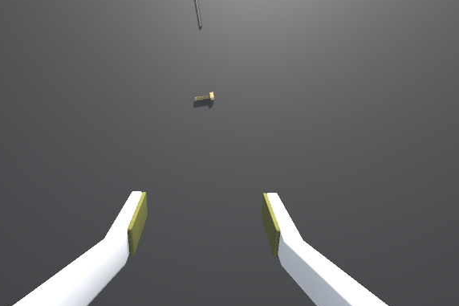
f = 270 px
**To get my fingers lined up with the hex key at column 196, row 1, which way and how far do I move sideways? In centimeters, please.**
1.4 cm to the left

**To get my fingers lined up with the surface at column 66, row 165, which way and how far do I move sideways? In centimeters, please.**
20.0 cm to the left

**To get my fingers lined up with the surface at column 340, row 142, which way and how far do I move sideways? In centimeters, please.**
18.5 cm to the right

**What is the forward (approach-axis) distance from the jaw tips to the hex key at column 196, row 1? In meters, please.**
0.306 m

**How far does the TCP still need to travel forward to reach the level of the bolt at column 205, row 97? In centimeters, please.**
25.6 cm

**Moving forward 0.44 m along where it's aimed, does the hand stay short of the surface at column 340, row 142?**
no

